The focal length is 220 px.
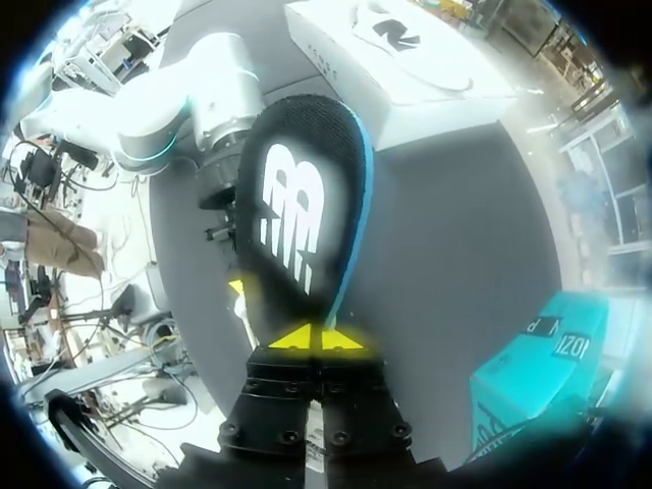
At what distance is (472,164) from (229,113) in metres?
0.347

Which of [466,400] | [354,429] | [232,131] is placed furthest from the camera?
[466,400]

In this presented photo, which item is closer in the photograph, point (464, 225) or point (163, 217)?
point (464, 225)

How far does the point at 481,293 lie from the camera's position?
0.800 feet

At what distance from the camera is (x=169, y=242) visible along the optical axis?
28.6 cm

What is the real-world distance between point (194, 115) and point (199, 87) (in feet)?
0.130

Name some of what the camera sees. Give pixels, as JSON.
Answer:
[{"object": "insole", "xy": [300, 205]}]

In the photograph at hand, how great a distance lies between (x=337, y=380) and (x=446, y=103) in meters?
0.294

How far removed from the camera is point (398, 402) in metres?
0.240

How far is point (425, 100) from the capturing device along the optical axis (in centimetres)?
17.5

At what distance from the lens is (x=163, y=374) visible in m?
0.694

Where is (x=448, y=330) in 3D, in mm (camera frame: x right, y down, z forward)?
(181, 117, 244)

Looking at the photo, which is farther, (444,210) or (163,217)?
(163,217)

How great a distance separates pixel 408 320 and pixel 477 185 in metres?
0.230

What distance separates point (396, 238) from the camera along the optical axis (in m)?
0.261

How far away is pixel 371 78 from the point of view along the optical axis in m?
0.178

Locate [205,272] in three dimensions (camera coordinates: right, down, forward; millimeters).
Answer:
(-163, 37, 277)

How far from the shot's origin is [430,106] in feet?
0.613
